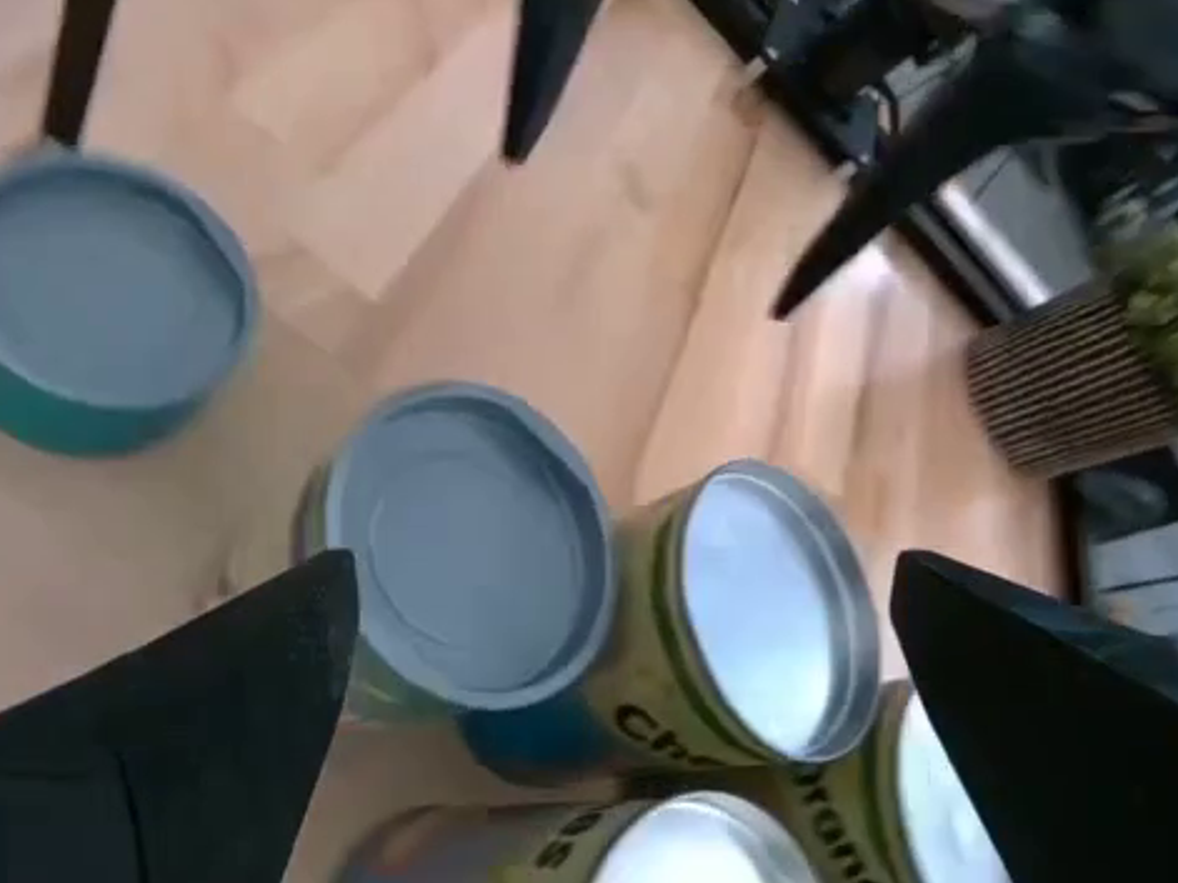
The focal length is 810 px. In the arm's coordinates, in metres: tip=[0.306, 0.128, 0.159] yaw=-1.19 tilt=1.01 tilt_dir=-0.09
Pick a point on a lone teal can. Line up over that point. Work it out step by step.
Lone teal can: pixel (96, 301)
Going straight down, the gripper lands at: (439, 660)
Offset right in the image: about -0.071 m
Offset up in the image: about 0.081 m
Image right, in the arm's axes = (cos(yaw), sin(yaw)) = (cos(-1.19), sin(-1.19)) = (0.372, -0.928)
Image up, in the arm's axes = (-sin(yaw), cos(yaw)) = (0.928, 0.372)
Move = offset right * image right + offset up * image up = -0.071 * (0.372, -0.928) + 0.081 * (0.928, 0.372) = (0.049, 0.096) m
Goal = tip + move = (0.306, 0.128) + (0.049, 0.096) = (0.355, 0.224) m
Distance to move = sqrt(0.049^2 + 0.096^2) = 0.108 m
Lined up before moving (within 0.02 m)? 0.108 >= 0.02, so no
